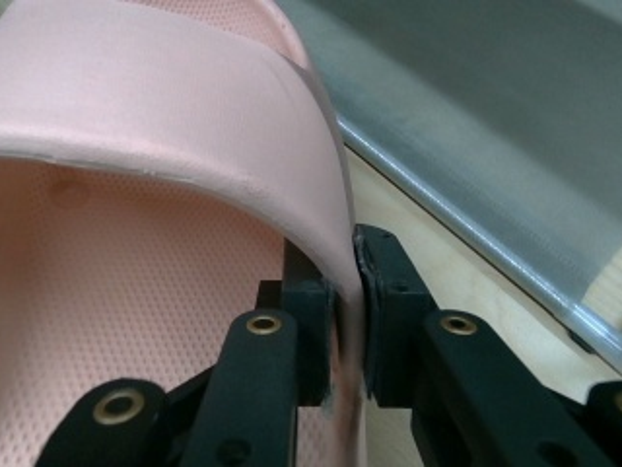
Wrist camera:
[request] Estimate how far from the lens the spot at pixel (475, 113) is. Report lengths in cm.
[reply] around 23.3 cm
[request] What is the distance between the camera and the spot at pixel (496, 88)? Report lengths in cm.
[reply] around 24.3 cm
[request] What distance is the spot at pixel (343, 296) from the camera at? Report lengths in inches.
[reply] around 3.3 in
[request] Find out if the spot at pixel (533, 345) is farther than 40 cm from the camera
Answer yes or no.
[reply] no
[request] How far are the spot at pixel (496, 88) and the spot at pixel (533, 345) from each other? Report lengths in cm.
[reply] around 14.5 cm
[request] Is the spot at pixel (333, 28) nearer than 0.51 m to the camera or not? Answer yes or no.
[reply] yes
